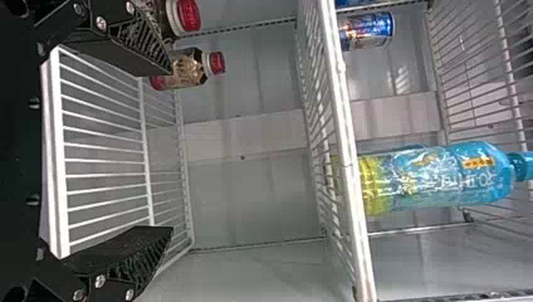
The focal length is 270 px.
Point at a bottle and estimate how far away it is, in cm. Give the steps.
Pixel: (196, 64)
Edges: (183, 49), (189, 86)
Apparent span = √((189 − 183)² + (86 − 49)²) = 37 px
Real span ≈ 6.1 cm
Distance = focal length × real span / apparent span = 270 × 6.1 / 37 = 44.5 cm
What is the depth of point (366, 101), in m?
0.575
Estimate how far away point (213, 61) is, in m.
0.462
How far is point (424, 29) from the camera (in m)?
0.587
